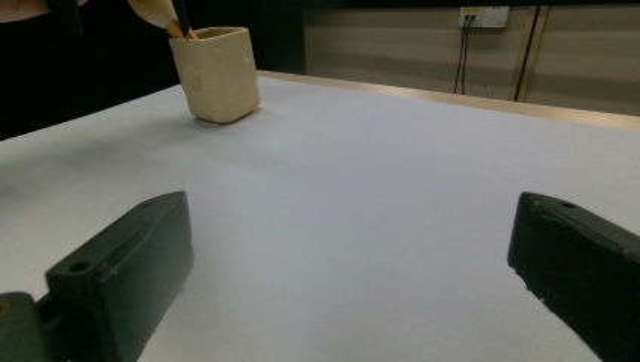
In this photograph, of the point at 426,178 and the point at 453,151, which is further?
the point at 453,151

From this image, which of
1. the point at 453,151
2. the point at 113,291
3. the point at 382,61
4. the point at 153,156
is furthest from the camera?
the point at 382,61

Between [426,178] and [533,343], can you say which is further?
[426,178]

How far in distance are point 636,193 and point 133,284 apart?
334 mm

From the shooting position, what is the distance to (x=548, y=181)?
0.27 meters

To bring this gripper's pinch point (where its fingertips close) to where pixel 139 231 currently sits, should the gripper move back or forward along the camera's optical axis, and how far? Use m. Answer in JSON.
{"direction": "back", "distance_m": 0.045}

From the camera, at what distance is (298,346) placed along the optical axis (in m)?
0.17

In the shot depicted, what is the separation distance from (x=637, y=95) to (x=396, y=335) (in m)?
1.51

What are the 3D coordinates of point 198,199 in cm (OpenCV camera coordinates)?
(-10.8, 1.7, 29.4)

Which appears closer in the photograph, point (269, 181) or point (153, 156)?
point (269, 181)

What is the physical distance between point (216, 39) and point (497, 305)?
1.242 feet

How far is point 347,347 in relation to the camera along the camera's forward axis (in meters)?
0.17

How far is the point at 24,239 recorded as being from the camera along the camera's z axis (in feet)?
0.87

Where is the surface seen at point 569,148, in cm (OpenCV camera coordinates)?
(24.1, -3.1, 31.3)

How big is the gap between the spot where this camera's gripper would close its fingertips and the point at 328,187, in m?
0.18

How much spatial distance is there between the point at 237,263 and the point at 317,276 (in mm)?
57

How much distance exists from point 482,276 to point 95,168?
39.1 cm

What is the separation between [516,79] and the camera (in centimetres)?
130.7

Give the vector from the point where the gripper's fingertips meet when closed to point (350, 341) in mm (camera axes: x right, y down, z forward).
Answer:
(8, 78, 58)

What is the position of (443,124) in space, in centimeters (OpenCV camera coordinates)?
(14.4, -6.5, 38.1)

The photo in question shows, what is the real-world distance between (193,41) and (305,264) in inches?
11.92

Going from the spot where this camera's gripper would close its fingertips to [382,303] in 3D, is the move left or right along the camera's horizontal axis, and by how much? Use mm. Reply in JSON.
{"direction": "right", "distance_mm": 28}

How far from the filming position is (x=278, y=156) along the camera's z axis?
35.1 centimetres

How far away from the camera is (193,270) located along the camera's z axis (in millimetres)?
221

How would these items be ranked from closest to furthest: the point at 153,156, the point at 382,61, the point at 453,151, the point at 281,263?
the point at 281,263 → the point at 453,151 → the point at 153,156 → the point at 382,61

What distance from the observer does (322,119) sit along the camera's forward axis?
0.42 meters

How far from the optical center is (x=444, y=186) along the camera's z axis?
0.28 meters
